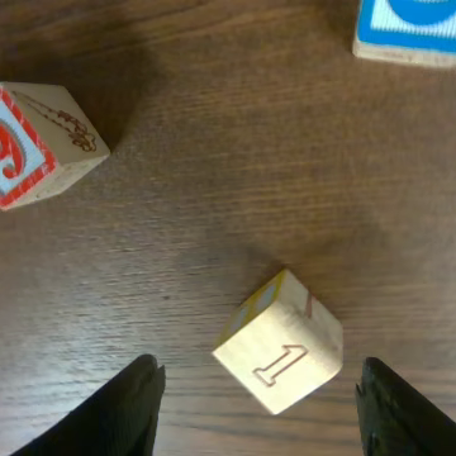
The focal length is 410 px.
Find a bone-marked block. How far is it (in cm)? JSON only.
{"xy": [279, 346], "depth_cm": 12.8}
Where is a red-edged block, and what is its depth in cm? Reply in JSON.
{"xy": [5, 156], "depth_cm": 12.8}
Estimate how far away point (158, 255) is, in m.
0.16
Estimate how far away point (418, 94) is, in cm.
12.8
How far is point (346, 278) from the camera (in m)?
0.15
